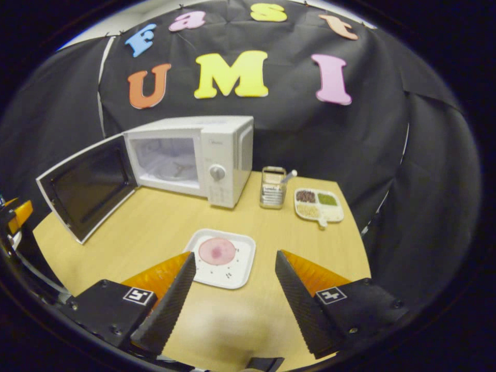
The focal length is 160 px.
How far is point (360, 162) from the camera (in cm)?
63.4
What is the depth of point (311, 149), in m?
0.703
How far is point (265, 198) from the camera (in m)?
0.495
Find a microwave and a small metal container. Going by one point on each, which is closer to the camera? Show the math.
Microwave: pixel (185, 155), depth ~ 61.9 cm
Small metal container: pixel (273, 189), depth ~ 50.3 cm
Comparison: 50.3 < 61.9
Closer to the camera: small metal container
